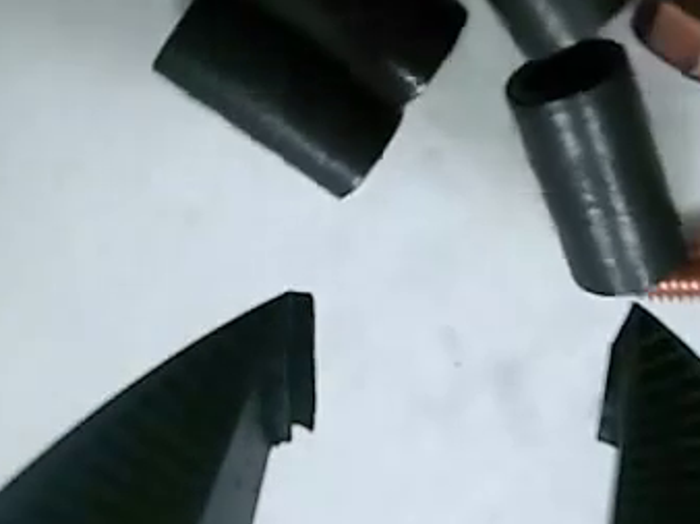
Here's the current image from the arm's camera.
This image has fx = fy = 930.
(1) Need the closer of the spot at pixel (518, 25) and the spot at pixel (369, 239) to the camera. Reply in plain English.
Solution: Of the spot at pixel (518, 25) and the spot at pixel (369, 239), the shallower in depth is the spot at pixel (518, 25).
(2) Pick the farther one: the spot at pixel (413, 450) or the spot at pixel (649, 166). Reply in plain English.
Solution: Of the spot at pixel (413, 450) and the spot at pixel (649, 166), the camera is farther from the spot at pixel (413, 450).
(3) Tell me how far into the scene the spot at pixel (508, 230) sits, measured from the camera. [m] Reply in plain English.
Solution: The camera is separated from the spot at pixel (508, 230) by 0.152 metres.
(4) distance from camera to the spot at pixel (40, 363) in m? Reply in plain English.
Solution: The distance from the camera to the spot at pixel (40, 363) comes out to 0.192 metres.
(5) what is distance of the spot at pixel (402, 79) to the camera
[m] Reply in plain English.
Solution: The camera is separated from the spot at pixel (402, 79) by 0.123 metres.
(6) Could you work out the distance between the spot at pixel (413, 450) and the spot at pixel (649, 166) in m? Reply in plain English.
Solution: Between the spot at pixel (413, 450) and the spot at pixel (649, 166), the distance is 0.083 metres.
